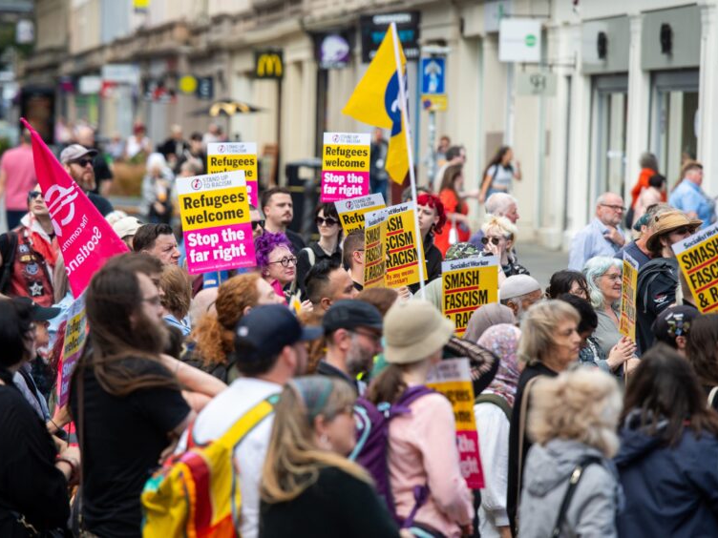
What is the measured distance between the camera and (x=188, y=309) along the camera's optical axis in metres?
15.2

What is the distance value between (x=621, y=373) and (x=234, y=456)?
655 cm

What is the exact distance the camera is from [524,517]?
9854mm

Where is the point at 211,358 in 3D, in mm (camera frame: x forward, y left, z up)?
(11955, 610, -369)

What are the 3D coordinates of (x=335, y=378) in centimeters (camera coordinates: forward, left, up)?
(971, 8, -37)

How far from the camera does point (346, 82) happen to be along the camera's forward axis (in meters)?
71.5

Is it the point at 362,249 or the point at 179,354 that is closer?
the point at 179,354

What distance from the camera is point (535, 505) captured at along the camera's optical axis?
32.0ft

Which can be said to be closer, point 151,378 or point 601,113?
point 151,378

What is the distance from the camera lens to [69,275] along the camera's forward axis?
53.8 feet

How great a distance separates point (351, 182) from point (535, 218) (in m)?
27.0

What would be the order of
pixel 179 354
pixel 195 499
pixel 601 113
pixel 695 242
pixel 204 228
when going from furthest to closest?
pixel 601 113 → pixel 204 228 → pixel 695 242 → pixel 179 354 → pixel 195 499

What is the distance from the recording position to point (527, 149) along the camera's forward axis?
50.9 m

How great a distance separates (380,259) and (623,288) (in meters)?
2.12

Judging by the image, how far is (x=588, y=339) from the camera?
15839 millimetres

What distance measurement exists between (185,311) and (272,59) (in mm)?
58389

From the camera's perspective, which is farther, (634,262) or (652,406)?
(634,262)

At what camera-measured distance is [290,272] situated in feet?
58.9

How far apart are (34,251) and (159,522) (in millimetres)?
10436

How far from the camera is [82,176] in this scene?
22.0 metres

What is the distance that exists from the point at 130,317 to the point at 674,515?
2.03 m

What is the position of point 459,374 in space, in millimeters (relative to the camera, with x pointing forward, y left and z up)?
(10892, -379, -397)

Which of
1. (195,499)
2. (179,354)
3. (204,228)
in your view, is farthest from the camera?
(204,228)
